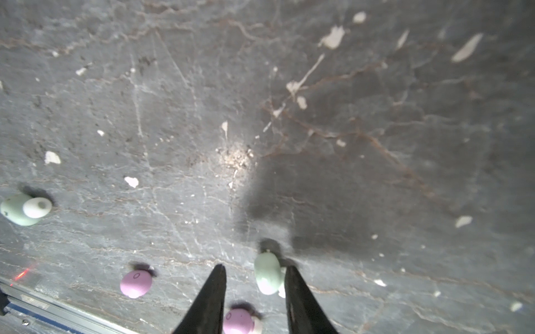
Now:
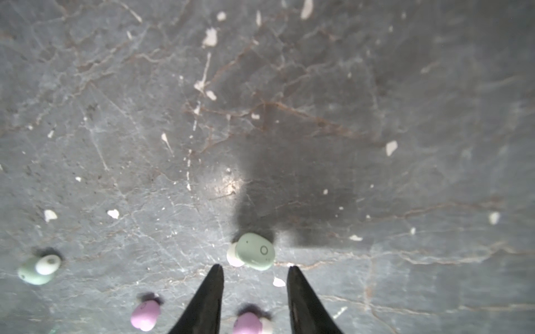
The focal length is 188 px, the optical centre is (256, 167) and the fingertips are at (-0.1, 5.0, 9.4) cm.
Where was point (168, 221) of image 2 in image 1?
[193, 208]
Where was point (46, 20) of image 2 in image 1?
out of view
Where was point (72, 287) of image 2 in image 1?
[58, 233]
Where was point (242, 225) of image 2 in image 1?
[273, 237]
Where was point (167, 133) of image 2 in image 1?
[229, 123]
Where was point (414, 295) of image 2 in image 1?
out of view
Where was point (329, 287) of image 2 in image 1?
[331, 312]
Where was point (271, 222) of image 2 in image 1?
[304, 244]
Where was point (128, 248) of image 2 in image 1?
[136, 219]
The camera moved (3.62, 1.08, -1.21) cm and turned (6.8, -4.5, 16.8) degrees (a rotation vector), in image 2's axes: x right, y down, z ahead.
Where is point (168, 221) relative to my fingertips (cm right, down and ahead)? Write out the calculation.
Match in image 1: (193, 208)
Lens distortion: small
Without the rotation = (193, 208) rotated by (-6.8, 4.5, -16.8) degrees = (225, 246)
Parallax in x = 225 − 168 = 57 px
Pixels from centre = 225 − 256 = -31 px
Depth = (focal length × move right − pixels from centre × move ahead) / parallax = (188 × 3.62 − (-31) × (-1.21)) / 57 = (680.56 − 37.51) / 57 = 643.05 / 57 = 11.3 cm
Right of the camera ≈ -5.3 cm
Down from the camera ≈ 3.0 cm
From the fingertips = (right, down, depth) − fingertips = (-5.3, 3.0, 11.3) − (-0.1, 5.0, 9.4) = (-5.2, -2.0, 1.9) cm
Between the fingers? no
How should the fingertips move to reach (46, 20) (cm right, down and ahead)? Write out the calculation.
Match in image 1: out of view, so can't triangulate
Estimated depth ≈ 8.0 cm
Right of the camera ≈ -9.0 cm
Down from the camera ≈ -6.0 cm
From the fingertips = (right, down, depth) − fingertips = (-9.0, -6.0, 8.0) − (-0.1, 5.0, 9.4) = (-8.9, -11.0, -1.4) cm
Between the fingers? no
